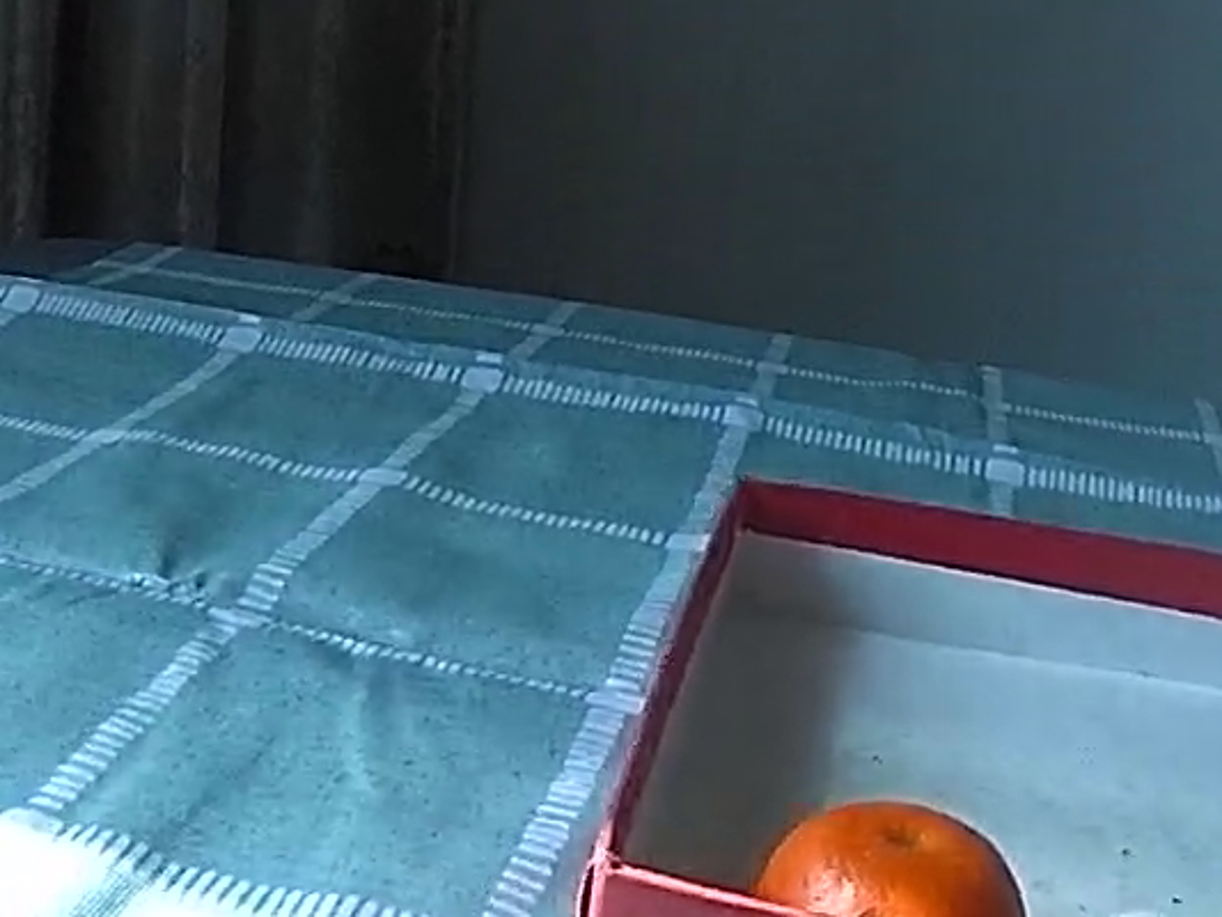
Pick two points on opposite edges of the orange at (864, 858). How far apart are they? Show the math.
Actual size ~ 4.0 cm
Edge pixels: (780, 841), (1018, 890)
Apparent size = sqrt((1018 - 780)**2 + (890 - 841)**2) = 243 px
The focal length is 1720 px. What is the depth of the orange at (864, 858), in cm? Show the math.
Distance = focal length * actual size / apparent size = 1720 * 4.0 / 243 = 28.3 cm
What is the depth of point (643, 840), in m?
0.32
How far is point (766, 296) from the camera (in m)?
1.37
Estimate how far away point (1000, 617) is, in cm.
41.9
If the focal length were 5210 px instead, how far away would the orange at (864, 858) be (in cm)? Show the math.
Distance = focal length * actual size / apparent size = 5210 * 4.0 / 243 = 85.8 cm
